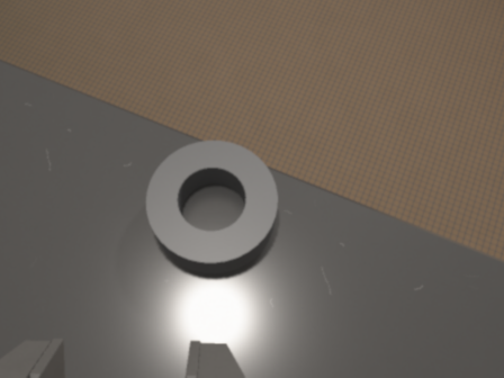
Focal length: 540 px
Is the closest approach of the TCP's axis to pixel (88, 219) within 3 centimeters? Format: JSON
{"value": false}
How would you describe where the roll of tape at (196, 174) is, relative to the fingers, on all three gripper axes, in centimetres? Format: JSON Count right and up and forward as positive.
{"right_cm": 0.7, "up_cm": 1.6, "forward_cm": 15.1}
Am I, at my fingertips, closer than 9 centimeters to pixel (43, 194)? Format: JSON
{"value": false}
